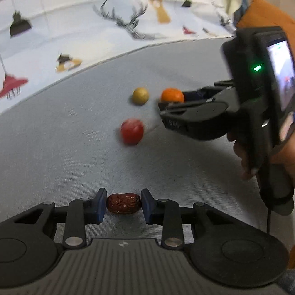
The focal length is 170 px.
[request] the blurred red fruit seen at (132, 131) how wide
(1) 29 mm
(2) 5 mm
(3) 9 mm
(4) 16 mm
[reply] 1
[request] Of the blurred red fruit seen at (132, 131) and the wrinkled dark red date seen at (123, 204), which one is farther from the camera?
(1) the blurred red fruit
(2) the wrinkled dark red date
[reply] 1
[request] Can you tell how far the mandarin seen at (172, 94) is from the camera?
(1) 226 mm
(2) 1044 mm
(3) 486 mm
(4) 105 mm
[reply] 1
